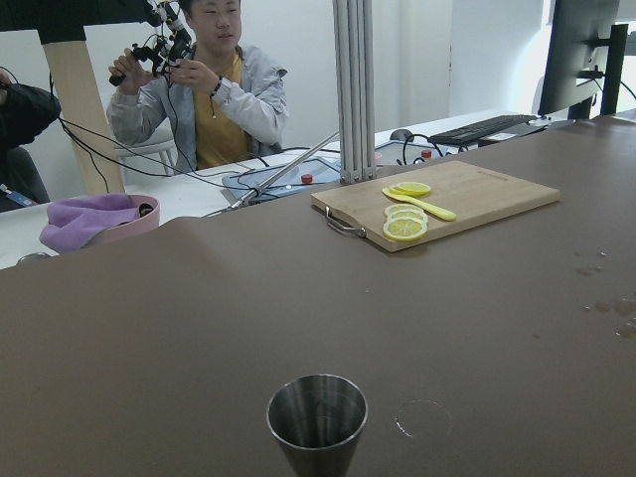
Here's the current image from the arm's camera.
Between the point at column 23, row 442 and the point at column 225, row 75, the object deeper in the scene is the point at column 225, row 75.
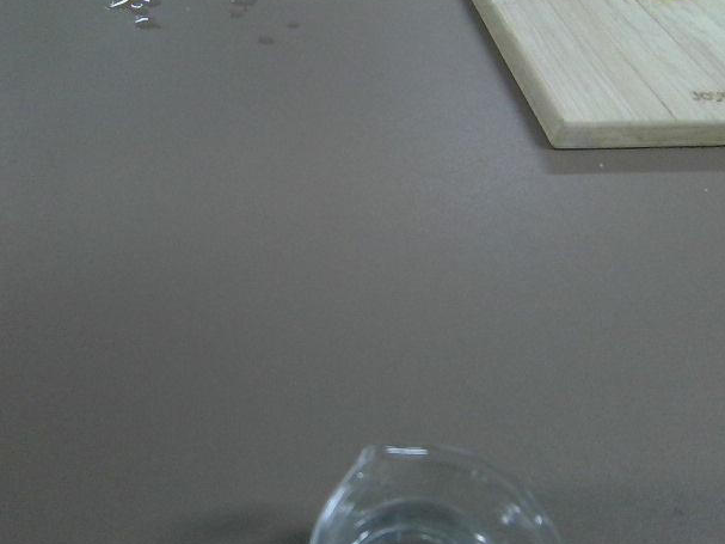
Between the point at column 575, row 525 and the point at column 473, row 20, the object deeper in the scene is the point at column 473, row 20.
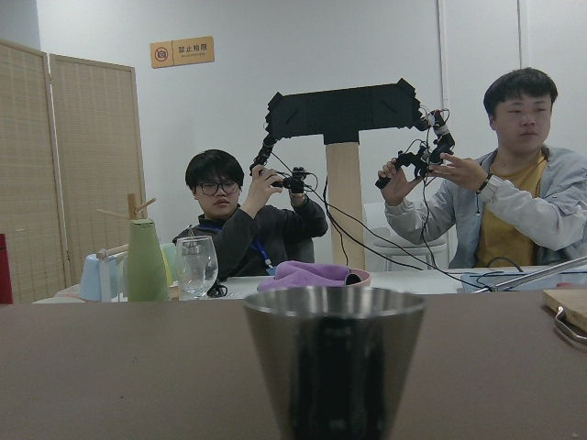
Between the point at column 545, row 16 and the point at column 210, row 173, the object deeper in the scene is the point at column 545, row 16.
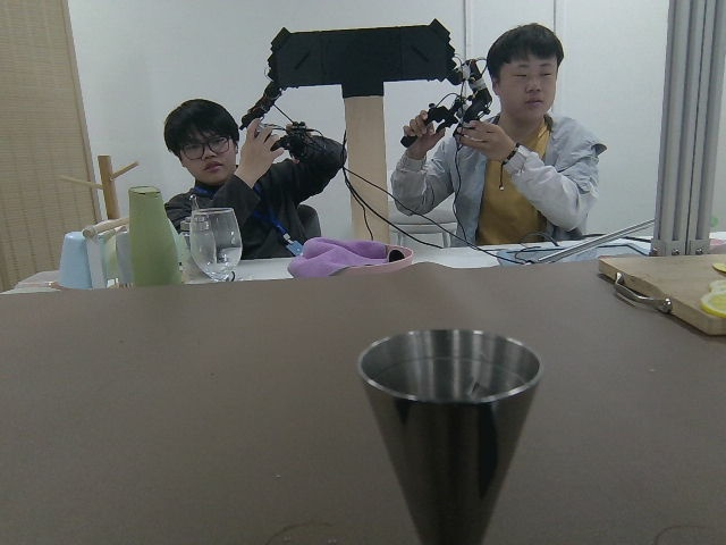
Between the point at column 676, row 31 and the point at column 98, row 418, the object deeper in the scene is the point at column 676, row 31.
